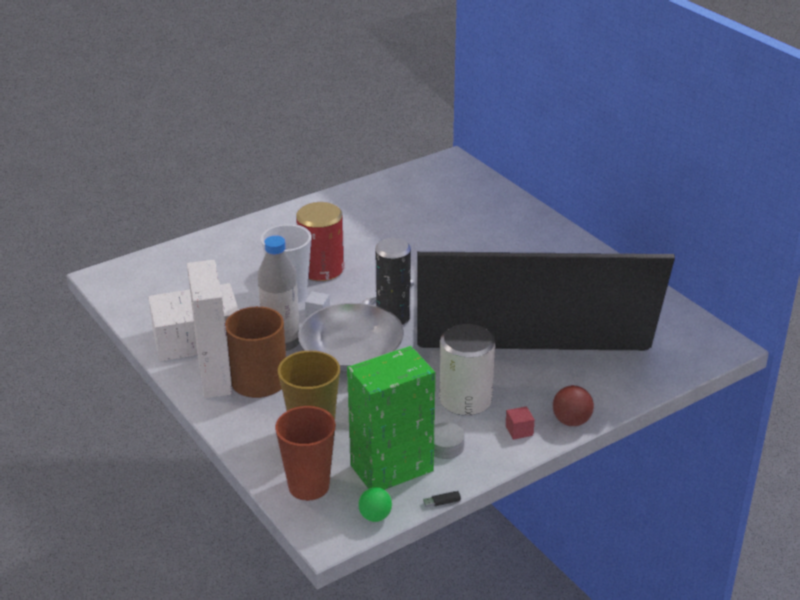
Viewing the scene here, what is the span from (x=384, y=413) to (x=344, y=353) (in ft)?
1.049

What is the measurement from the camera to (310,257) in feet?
6.665

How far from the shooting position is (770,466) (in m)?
2.886

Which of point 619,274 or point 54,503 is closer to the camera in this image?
point 619,274

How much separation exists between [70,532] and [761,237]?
1.613 meters

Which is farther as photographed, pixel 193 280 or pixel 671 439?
pixel 671 439

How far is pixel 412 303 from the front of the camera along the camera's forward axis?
6.590 ft

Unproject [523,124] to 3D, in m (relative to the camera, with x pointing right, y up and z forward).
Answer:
(0.215, 0.306, 2.235)

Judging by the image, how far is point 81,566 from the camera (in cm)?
264.1

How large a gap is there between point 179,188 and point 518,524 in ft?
5.650

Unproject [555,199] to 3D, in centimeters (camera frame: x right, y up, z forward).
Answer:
(27.0, 17.5, 222.8)

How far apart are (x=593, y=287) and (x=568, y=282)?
37mm

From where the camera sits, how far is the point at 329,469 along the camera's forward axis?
163.5 centimetres

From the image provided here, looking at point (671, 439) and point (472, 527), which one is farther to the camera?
point (472, 527)

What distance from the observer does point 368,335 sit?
1.930 m

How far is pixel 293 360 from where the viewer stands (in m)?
1.717

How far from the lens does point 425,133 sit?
13.819 ft
